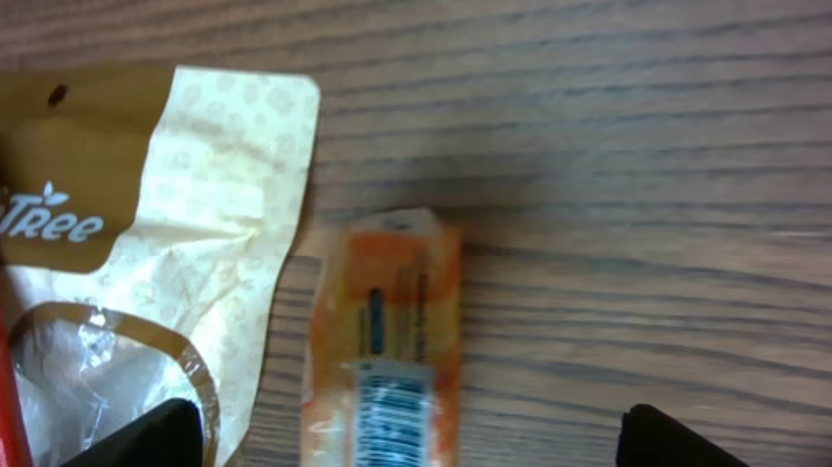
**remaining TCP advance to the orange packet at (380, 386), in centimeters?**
The remaining forward travel before the fingers are even with the orange packet at (380, 386) is 1.0 cm.

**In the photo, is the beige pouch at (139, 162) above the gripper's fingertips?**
Yep.

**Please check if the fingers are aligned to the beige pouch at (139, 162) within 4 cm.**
nope

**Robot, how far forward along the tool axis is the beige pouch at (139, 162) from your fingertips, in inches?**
Along where the gripper points, the separation between its tips and the beige pouch at (139, 162) is 2.7 in.

